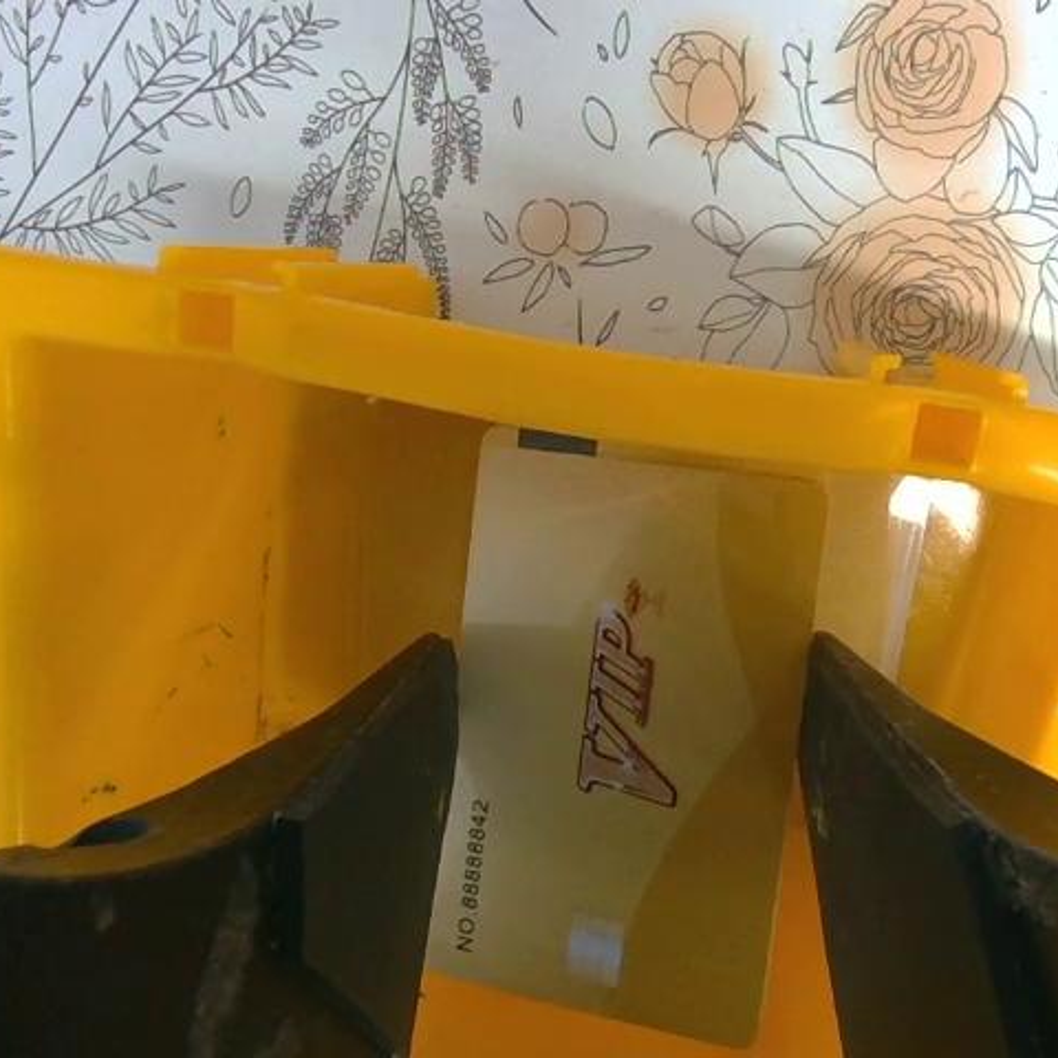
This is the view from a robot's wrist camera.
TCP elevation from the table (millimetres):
50
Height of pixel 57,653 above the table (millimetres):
71
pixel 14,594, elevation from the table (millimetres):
77
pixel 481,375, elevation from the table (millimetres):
78
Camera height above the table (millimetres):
188
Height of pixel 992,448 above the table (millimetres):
78
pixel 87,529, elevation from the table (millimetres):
65
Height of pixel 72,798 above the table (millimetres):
69
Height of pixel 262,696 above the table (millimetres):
18
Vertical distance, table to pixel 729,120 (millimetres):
0
